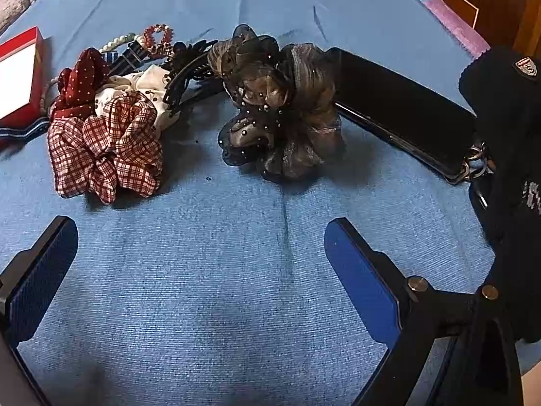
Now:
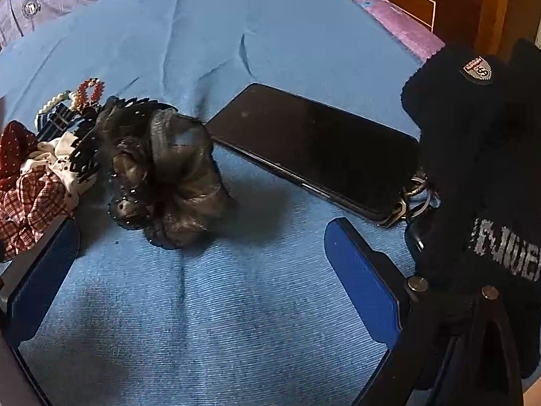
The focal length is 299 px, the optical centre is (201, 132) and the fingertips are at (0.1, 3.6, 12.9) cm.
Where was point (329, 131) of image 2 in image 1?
[407, 97]
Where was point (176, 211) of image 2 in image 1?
[298, 142]
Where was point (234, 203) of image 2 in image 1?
[342, 143]
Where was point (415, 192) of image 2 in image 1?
[475, 158]
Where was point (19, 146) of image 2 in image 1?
[94, 75]
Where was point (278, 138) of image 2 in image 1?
[365, 97]
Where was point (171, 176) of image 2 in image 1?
[302, 107]
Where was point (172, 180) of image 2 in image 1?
[299, 112]
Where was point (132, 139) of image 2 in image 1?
[265, 65]
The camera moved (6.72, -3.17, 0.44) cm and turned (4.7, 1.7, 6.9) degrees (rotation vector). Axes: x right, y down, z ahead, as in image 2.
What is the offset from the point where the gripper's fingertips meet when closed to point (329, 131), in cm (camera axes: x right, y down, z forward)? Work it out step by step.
Same point in image 1: (407, 97)
Lens distortion: too large to triangulate
Depth by eye ≈ 21.2 cm
Right of the camera ≈ 9.7 cm
Down from the camera ≈ 0.0 cm
From the fingertips = (right, down, depth) - fingertips = (9.7, 0.0, 21.2) - (0.1, 3.6, 12.9) = (9.6, -3.6, 8.3) cm
If I closed now, would that point be between the fingertips? no
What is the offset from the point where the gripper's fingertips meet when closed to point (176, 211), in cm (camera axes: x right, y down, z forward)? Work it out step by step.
Same point in image 1: (298, 142)
Lens distortion: small
Without the rotation = (298, 142) rotated by (-4.7, -1.7, -6.9) degrees = (291, 155)
Disparity in x = 291 - 176 = 115 px
Pixels from centre = 291 - 201 = 90 px
Depth = (focal length × move right - pixels from centre × move ahead) / disparity = (299 × 6.72 - 90 × 0.44) / 115 = (2009.28 - 39.6) / 115 = 1969.68 / 115 = 17.1 cm
Right of the camera ≈ -1.5 cm
Down from the camera ≈ 4.7 cm
From the fingertips = (right, down, depth) - fingertips = (-1.5, 4.7, 17.1) - (0.1, 3.6, 12.9) = (-1.6, 1.1, 4.2) cm
If I closed now, would that point be between the fingertips? no
